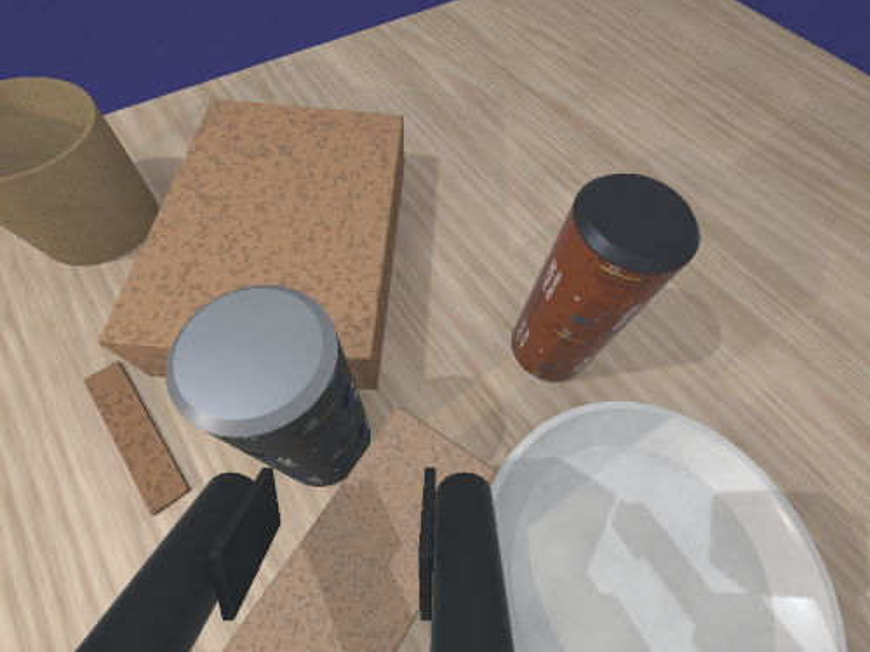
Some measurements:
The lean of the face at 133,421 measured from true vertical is 90 deg.
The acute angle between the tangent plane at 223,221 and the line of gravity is 90 deg.
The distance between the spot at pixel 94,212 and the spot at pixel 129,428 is 137 millimeters.
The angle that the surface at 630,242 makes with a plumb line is 89 deg.
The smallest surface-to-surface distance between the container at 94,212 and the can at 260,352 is 171 millimeters.
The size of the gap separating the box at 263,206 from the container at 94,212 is 34 millimeters.
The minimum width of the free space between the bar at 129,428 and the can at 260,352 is 49 millimeters.
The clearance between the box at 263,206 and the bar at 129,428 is 10 millimeters.
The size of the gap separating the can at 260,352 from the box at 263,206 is 6 millimeters.
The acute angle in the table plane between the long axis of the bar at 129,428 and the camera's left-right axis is 50 deg.
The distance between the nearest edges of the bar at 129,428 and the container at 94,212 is 82 millimeters.
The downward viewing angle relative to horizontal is 63 deg.
